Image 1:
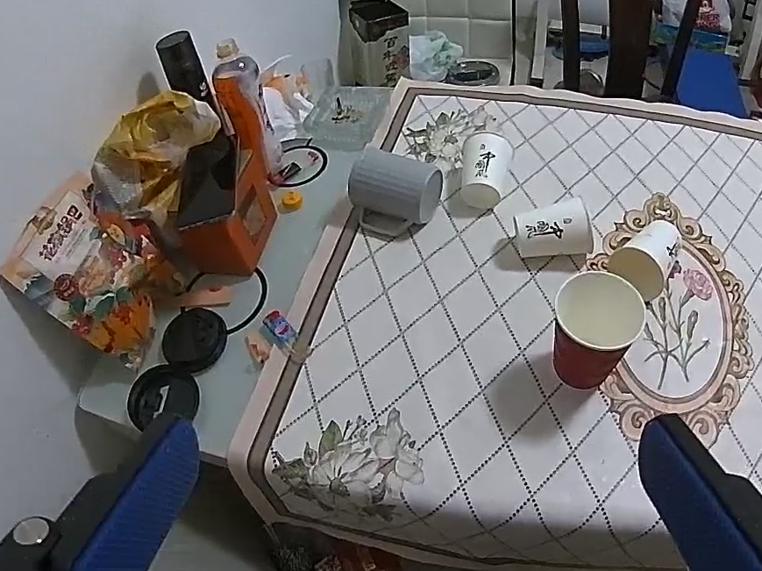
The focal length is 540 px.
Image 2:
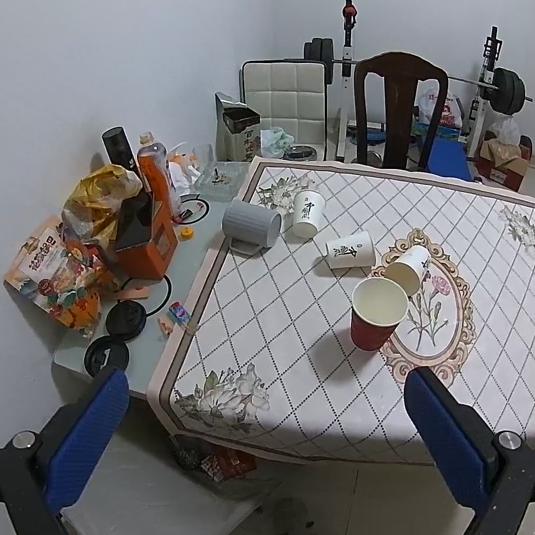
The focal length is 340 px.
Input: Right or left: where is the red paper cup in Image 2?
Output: right
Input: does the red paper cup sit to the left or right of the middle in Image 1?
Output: right
